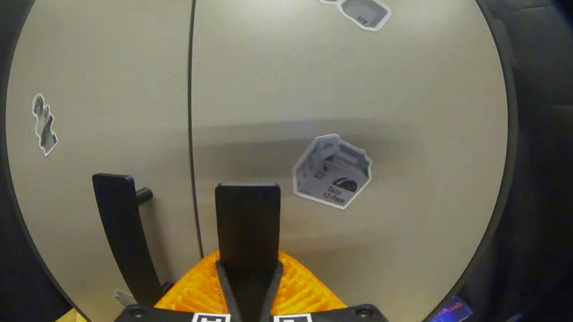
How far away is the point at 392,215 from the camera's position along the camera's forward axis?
14.8 centimetres

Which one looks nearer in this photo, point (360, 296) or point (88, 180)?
point (88, 180)

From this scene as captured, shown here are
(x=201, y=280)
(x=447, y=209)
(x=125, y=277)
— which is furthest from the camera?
(x=447, y=209)

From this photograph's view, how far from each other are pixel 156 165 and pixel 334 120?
0.12 m

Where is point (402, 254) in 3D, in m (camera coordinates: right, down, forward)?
(0.093, 0.083, 0.156)

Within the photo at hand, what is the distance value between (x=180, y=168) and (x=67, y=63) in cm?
15.0

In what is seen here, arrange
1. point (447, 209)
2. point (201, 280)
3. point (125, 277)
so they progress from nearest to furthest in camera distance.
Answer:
1. point (201, 280)
2. point (125, 277)
3. point (447, 209)

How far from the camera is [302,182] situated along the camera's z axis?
141 millimetres

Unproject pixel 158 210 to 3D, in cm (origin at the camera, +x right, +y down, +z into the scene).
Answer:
(-8.6, 4.0, 14.1)

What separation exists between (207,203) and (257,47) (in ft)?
0.37

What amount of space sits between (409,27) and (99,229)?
0.30 metres

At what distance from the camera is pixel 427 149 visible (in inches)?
5.49

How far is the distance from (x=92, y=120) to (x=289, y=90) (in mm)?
143

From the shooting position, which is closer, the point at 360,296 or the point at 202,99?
the point at 202,99

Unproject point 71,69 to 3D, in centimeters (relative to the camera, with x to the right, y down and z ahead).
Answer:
(-16.9, -8.4, 11.5)

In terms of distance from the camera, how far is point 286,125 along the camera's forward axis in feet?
0.44

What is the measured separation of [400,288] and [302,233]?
12.5 cm

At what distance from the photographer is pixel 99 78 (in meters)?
0.12

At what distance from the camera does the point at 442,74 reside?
0.424 ft

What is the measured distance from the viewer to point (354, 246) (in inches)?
5.97

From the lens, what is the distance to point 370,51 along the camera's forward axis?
126 millimetres

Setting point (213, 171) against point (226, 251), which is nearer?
point (226, 251)

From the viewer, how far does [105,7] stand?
10.7 cm
